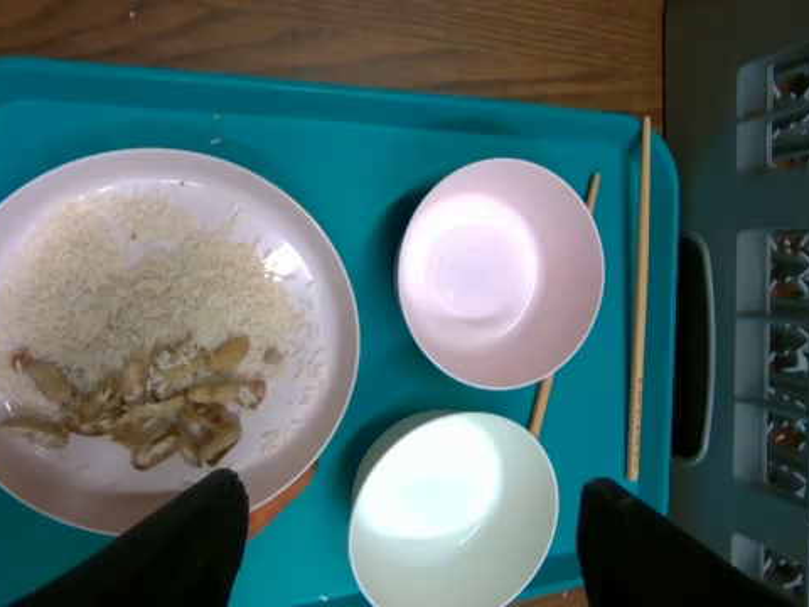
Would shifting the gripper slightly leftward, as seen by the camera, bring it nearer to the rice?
yes
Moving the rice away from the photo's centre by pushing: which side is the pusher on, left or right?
right
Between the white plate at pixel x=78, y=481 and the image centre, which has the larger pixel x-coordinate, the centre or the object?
the centre
